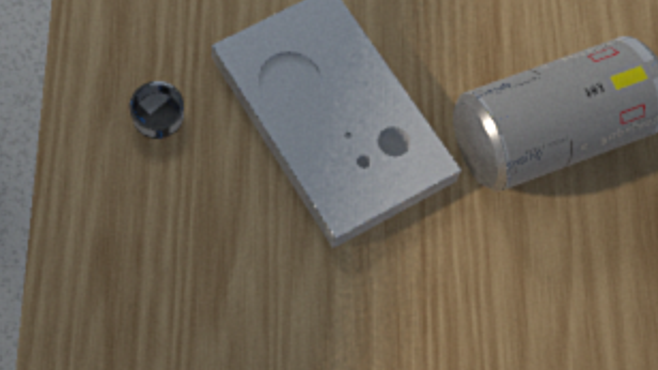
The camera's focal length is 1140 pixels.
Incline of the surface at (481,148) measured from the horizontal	89 degrees
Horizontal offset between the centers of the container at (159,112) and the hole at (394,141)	15.7 cm
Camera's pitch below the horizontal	67 degrees
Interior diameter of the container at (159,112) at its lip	3.2 cm
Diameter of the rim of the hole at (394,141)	2.2 cm
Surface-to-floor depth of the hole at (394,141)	1.3 cm
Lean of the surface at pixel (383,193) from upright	90 degrees
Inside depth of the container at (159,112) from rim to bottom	1.2 cm
